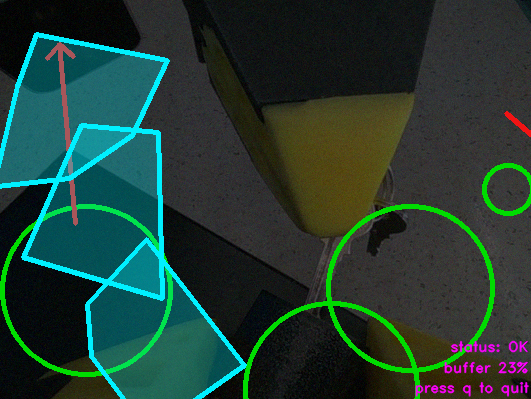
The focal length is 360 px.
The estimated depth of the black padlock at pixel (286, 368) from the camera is 81 mm.
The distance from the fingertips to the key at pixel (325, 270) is 21 mm.
